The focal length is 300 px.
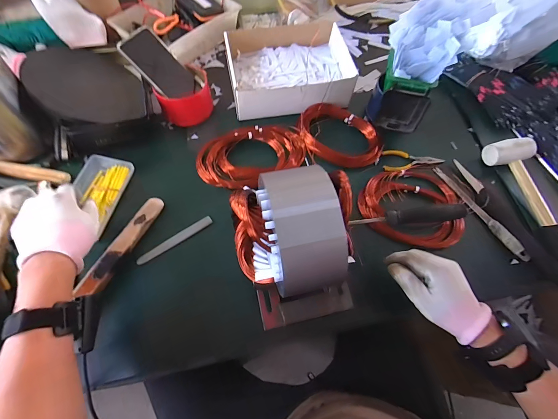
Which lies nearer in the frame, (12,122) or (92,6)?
(12,122)

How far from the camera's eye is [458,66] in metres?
0.67

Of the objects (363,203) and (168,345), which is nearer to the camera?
(168,345)

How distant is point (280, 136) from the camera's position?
1.826ft

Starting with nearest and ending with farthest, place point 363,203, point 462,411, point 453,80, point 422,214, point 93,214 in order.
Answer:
point 422,214
point 93,214
point 363,203
point 453,80
point 462,411

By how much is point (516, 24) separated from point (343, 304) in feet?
2.33

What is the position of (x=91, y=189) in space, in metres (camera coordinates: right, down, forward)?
(-0.323, -0.035, 0.508)

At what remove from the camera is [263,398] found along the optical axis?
22.41 inches

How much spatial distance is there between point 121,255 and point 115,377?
169mm

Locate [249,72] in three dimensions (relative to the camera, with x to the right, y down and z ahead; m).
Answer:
(-0.063, -0.288, 0.622)

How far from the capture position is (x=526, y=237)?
52.1 cm

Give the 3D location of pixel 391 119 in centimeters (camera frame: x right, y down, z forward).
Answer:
(22.2, -17.8, 58.6)

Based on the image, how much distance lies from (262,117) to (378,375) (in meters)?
0.55

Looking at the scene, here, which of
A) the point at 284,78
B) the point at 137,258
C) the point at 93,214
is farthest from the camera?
the point at 284,78

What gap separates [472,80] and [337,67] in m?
0.31

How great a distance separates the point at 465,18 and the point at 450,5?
0.03 meters

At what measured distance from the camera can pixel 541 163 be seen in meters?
0.60

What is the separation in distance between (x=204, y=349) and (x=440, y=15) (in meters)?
0.62

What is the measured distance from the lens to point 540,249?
0.51 meters

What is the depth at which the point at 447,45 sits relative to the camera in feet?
1.51

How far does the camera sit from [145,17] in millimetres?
678

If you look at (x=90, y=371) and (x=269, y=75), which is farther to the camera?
(x=269, y=75)

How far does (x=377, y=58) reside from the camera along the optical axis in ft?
2.30
